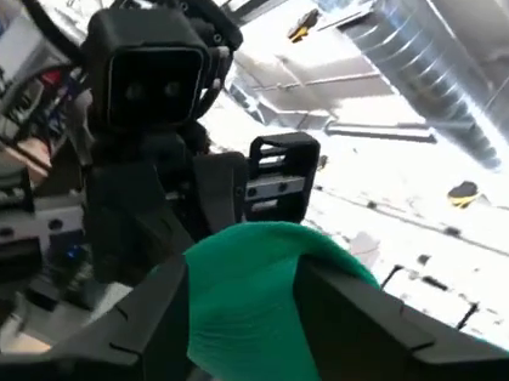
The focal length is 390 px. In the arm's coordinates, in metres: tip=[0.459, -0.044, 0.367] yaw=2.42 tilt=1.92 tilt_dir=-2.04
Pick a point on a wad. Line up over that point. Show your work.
Wad: pixel (241, 339)
Spot straight below the gripper: (204, 327)
Gap right in the picture: about 0.010 m
Gap up in the picture: about -0.005 m
Picture right, in the arm's axes = (cos(yaw), sin(yaw)) = (cos(2.42), sin(2.42)) = (-0.751, 0.661)
Picture up, in the arm's axes = (-sin(yaw), cos(yaw)) = (-0.661, -0.751)
Move = gap right * picture right + gap up * picture up = 0.010 * (-0.751, 0.661) + (-0.005) * (-0.661, -0.751) = (-0.004, 0.010) m
New position = tip + move = (0.459, -0.044) + (-0.004, 0.010) = (0.455, -0.034) m
Length of the move = sqrt((-0.004)^2 + 0.010^2) = 0.011 m
Lined up already (within 0.02 m)? 0.011 < 0.02, so yes
